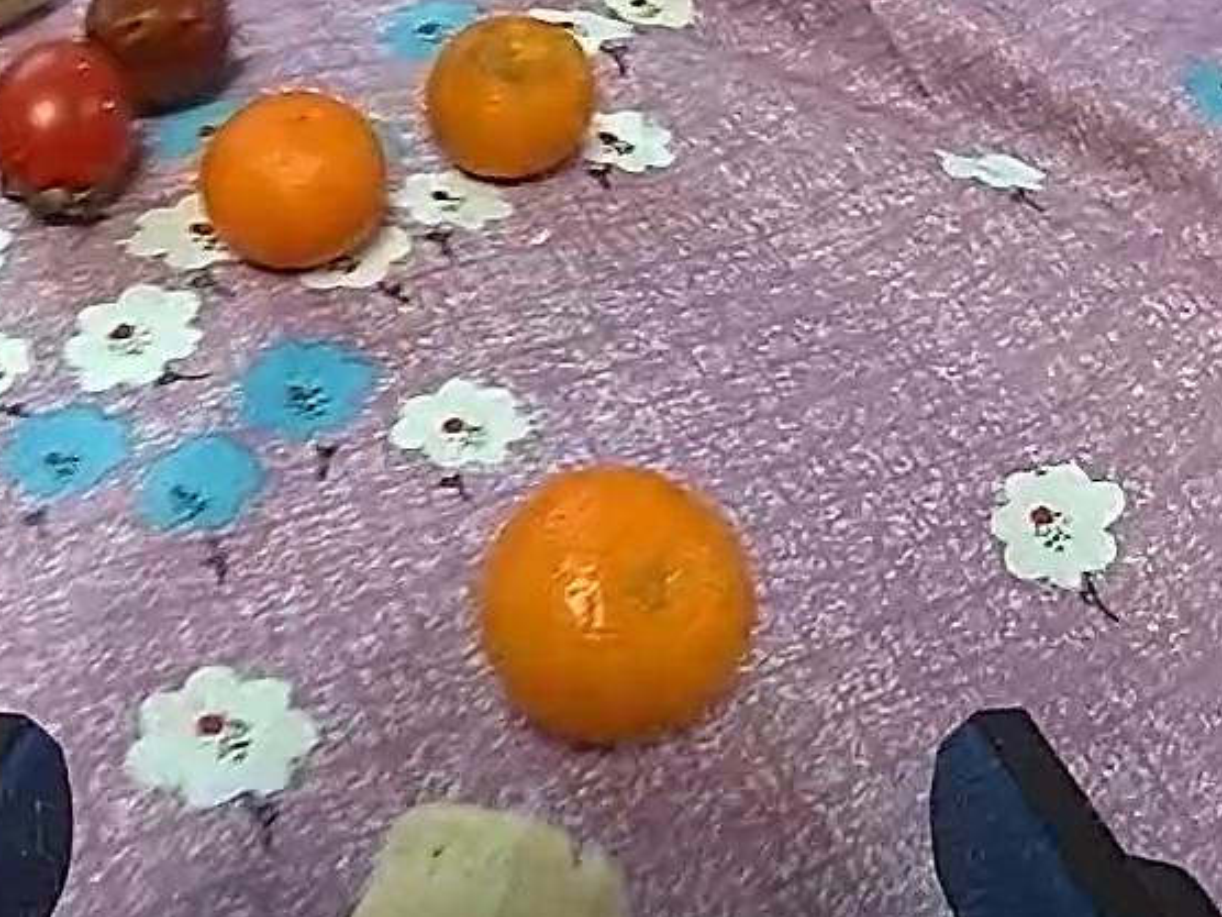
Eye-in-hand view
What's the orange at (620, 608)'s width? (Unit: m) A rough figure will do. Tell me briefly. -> 0.04 m, roughly.
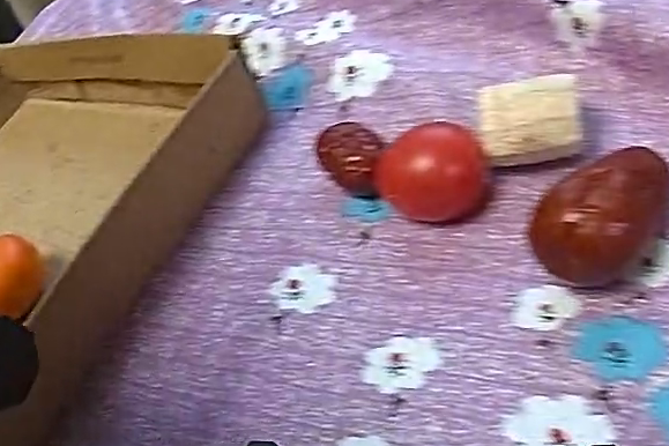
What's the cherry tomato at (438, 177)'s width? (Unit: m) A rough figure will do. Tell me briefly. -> 0.03 m, roughly.
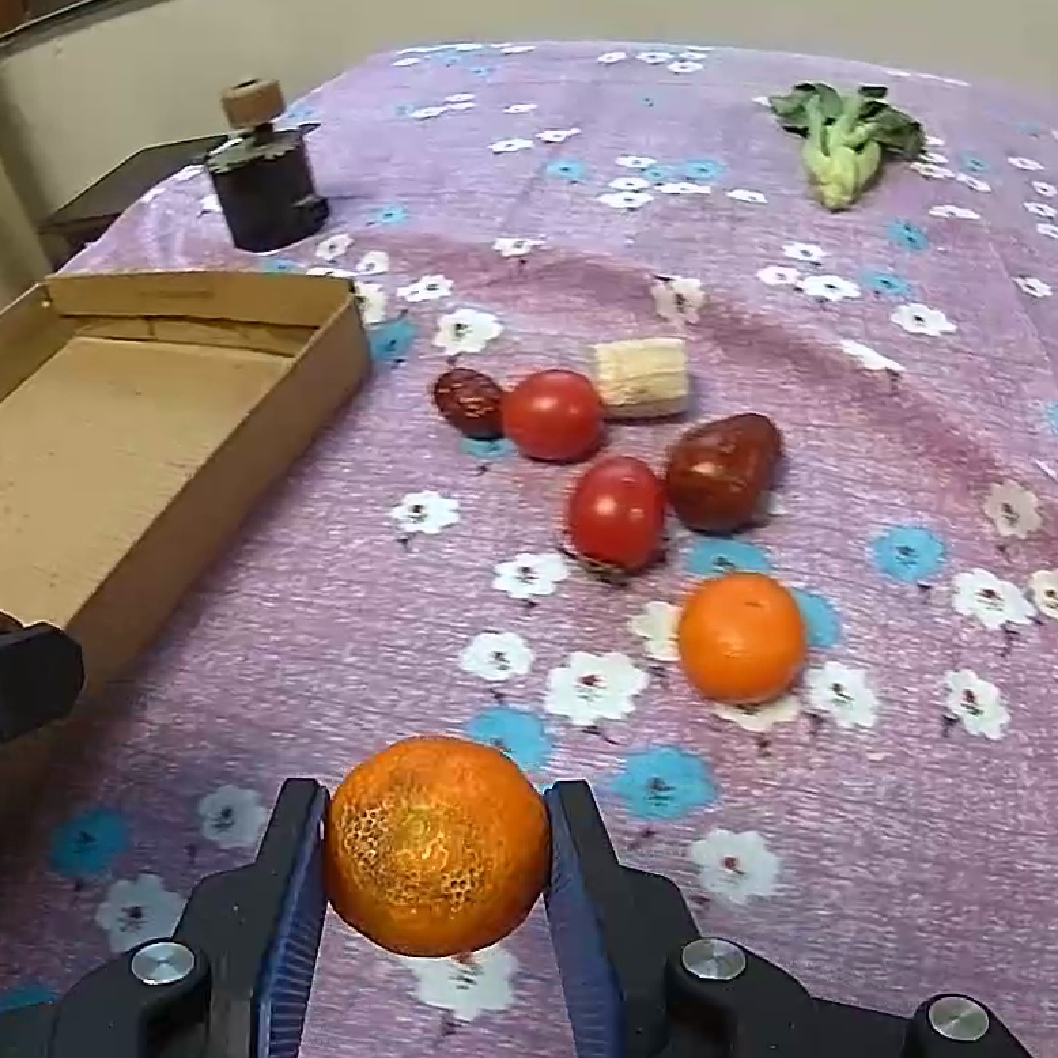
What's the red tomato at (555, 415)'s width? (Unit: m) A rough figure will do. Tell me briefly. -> 0.03 m, roughly.
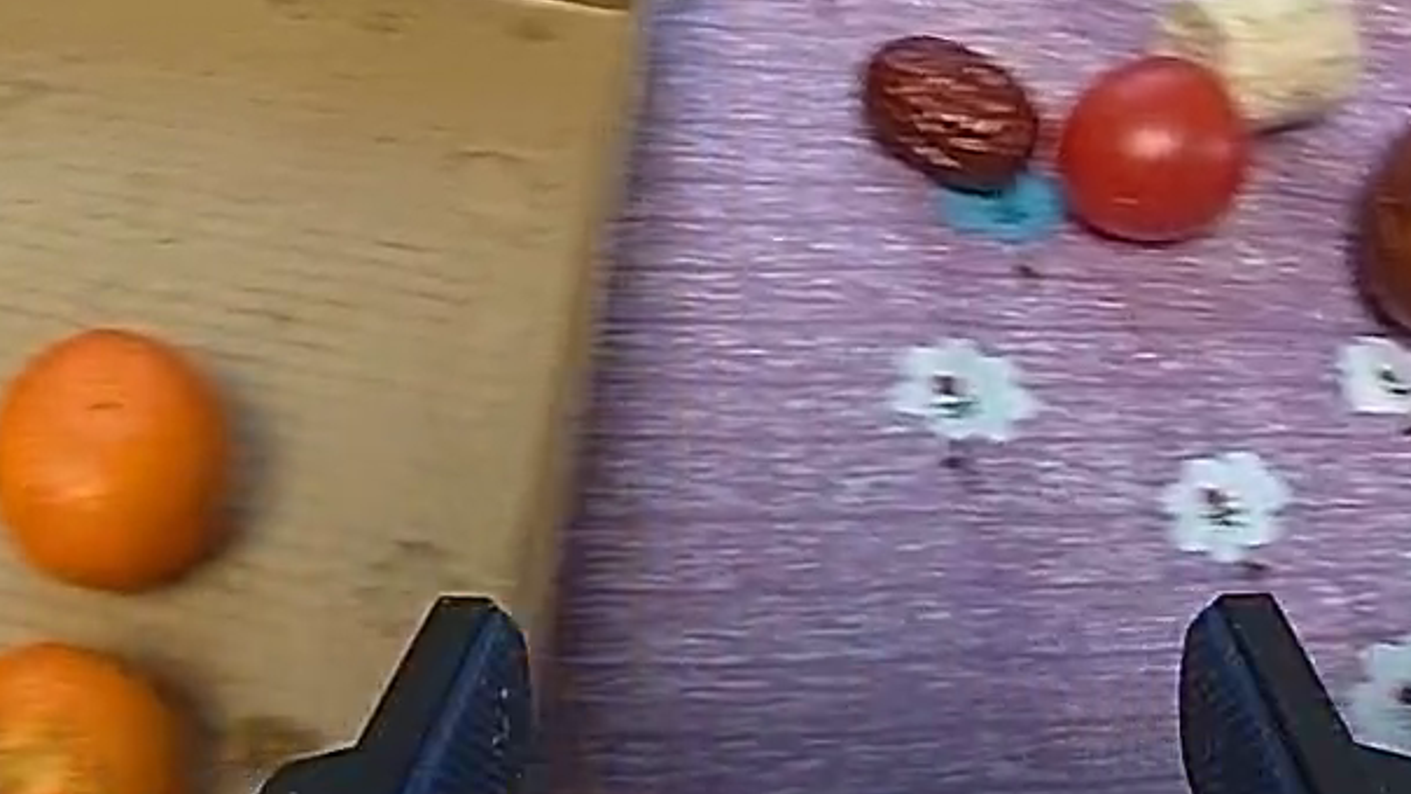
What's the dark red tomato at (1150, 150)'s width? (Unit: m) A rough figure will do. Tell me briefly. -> 0.03 m, roughly.
